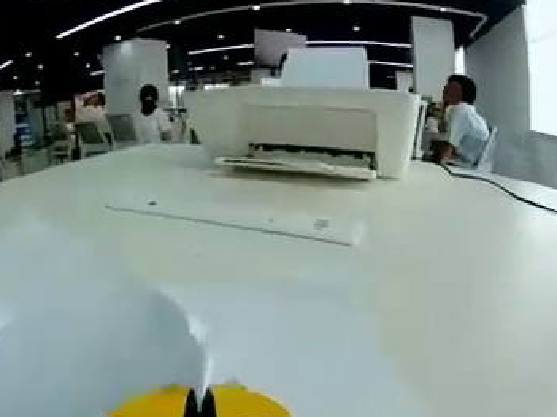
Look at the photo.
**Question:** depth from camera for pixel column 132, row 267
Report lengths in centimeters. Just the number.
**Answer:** 22.6

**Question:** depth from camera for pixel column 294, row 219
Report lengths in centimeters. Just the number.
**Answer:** 33.5

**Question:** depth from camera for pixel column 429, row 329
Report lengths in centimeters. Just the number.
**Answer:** 16.7

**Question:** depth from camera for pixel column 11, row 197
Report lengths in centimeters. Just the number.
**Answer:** 43.1

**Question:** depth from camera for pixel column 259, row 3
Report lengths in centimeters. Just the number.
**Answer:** 465.0

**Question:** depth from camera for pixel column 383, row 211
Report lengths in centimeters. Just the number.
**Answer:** 36.9

